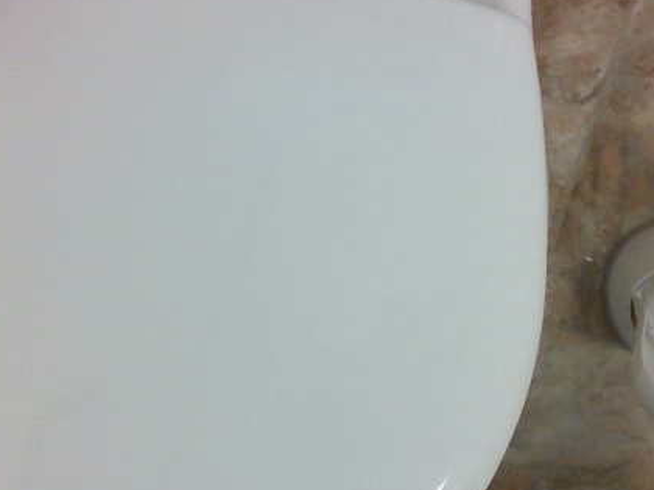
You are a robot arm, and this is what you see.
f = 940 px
What's nearer the camera in this picture, the spot at pixel 612,213 or the spot at pixel 502,55?
Answer:
The spot at pixel 502,55
Find the depth of the spot at pixel 39,2. Answer in centimeters.
Answer:
40.3 centimeters
The spot at pixel 97,237 — depth in centimeters?
Answer:
38.9 centimeters
